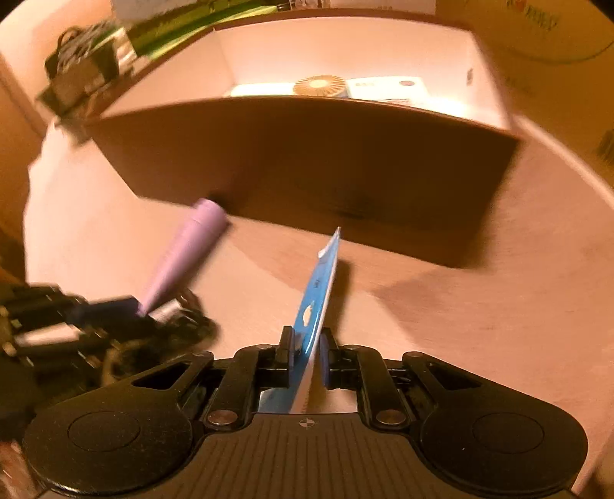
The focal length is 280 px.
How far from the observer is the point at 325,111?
0.392 feet

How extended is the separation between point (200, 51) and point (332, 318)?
38.2cm

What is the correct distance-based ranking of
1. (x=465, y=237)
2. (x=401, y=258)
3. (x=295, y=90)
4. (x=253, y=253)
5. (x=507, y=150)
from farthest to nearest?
1. (x=295, y=90)
2. (x=253, y=253)
3. (x=401, y=258)
4. (x=465, y=237)
5. (x=507, y=150)

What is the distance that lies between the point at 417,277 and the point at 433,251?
0.022 m

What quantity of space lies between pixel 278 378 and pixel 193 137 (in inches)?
6.25

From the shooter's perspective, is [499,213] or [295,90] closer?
[499,213]

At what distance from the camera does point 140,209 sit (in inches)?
10.86

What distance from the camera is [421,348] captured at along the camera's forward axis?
0.171m

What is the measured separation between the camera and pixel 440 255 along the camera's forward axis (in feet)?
0.613

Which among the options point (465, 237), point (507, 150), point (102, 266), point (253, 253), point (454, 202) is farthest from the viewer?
point (102, 266)

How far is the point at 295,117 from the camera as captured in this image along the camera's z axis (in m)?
0.129

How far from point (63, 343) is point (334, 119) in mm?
182

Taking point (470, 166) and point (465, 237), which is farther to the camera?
point (465, 237)

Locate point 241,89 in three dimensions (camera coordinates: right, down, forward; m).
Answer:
(-0.098, -0.268, 0.370)

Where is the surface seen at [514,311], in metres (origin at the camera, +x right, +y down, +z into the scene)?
(0.153, 0.033, 0.169)

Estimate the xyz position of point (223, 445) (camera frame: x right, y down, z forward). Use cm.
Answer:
(-1.6, 3.5, 4.7)

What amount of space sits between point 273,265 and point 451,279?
13.3 centimetres

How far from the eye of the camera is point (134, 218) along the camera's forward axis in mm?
270

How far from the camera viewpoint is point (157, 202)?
275mm

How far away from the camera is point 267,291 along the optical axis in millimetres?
207

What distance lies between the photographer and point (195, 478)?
3.7cm

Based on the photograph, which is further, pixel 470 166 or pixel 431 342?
pixel 431 342

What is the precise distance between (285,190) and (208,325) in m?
0.110
